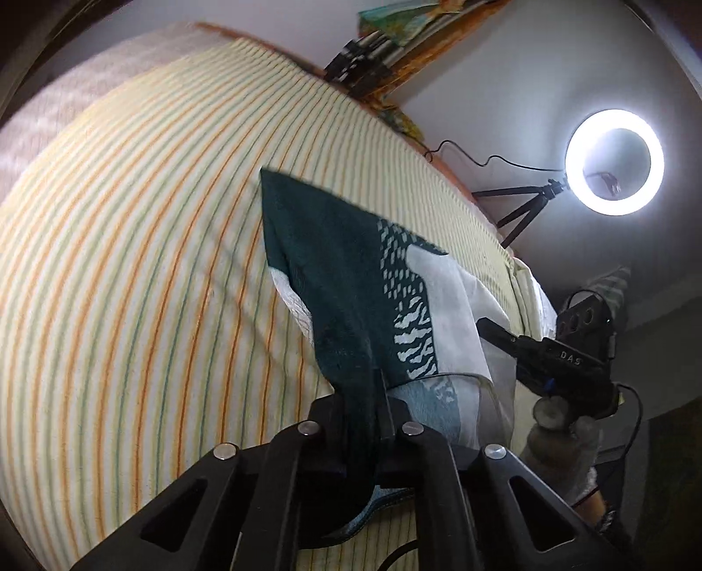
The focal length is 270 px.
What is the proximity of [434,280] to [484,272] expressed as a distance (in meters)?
0.205

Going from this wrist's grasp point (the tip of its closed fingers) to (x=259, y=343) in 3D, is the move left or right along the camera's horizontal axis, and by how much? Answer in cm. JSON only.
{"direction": "left", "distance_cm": 4.5}

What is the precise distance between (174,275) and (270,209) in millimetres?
71

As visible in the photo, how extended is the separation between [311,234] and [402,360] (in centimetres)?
9.1

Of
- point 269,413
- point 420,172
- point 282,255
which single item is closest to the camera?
point 269,413

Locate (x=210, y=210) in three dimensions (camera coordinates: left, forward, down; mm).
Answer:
(80, 127, -52)

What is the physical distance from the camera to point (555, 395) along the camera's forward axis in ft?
0.669

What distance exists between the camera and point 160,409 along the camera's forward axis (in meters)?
0.082

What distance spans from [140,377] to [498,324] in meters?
0.288

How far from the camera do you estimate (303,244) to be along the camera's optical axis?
0.147 m

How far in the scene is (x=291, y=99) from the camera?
21.4 cm

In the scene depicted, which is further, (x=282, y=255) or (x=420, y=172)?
(x=420, y=172)

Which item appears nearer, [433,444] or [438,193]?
[433,444]

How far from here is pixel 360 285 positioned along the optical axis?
157mm

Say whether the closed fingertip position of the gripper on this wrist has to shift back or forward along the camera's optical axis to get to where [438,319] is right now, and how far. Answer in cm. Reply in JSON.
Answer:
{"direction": "forward", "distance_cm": 4.9}

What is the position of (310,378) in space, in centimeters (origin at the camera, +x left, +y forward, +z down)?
(2.2, 13.2, 3.8)

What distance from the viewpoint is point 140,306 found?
9.0 centimetres

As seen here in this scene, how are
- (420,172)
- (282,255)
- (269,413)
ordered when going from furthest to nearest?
(420,172) → (282,255) → (269,413)

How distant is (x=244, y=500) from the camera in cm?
5.4

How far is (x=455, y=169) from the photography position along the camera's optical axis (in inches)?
18.80

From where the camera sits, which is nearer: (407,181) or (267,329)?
(267,329)

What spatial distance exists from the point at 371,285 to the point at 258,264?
67mm

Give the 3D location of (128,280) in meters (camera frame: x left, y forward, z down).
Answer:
(0.102, 0.088, -0.011)

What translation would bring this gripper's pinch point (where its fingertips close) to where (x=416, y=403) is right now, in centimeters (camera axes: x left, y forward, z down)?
(-3.6, 1.4, 2.2)

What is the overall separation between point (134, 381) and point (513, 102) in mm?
592

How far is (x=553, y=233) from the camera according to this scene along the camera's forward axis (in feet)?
1.918

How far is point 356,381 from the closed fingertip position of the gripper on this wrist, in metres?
0.027
